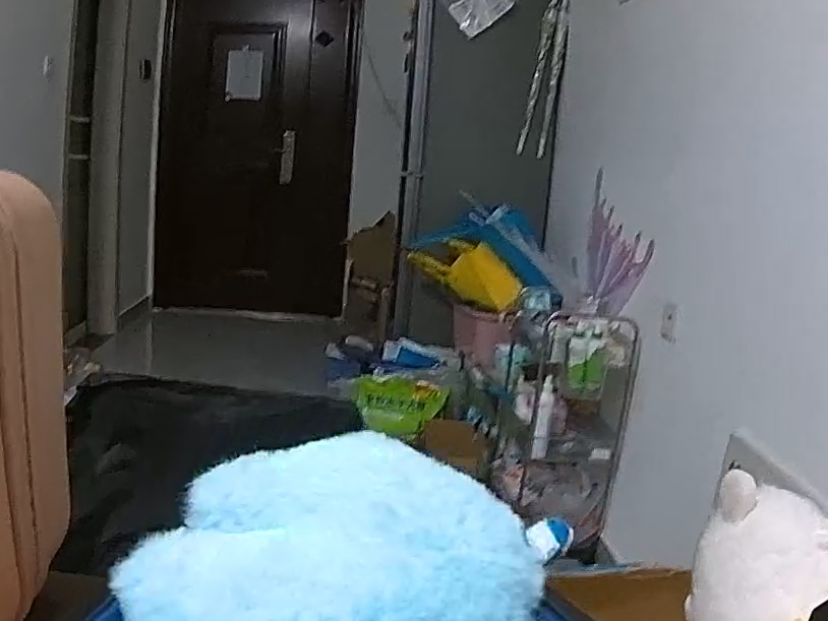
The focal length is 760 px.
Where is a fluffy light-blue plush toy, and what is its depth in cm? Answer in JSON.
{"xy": [336, 613], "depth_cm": 12.2}
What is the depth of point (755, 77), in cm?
121.3
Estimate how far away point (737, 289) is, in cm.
132.6
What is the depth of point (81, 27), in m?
3.187
